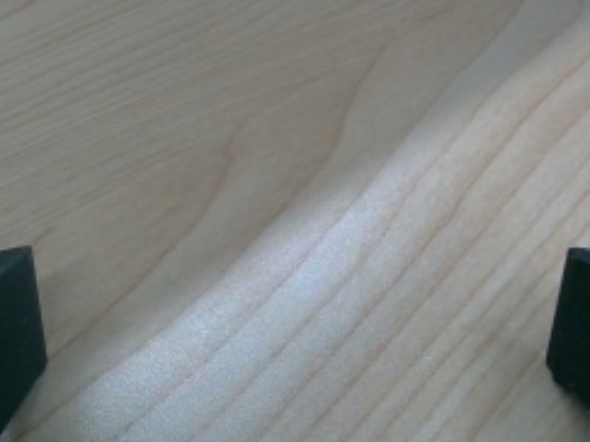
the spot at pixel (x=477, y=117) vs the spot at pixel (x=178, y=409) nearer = The spot at pixel (x=178, y=409)
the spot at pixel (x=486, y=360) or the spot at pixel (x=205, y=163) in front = The spot at pixel (x=486, y=360)
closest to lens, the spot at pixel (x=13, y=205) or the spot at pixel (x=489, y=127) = The spot at pixel (x=13, y=205)
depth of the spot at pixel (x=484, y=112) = 0.149 meters
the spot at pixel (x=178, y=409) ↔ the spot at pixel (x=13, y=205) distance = 0.064 meters
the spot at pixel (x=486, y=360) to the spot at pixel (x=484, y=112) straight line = 0.073 meters
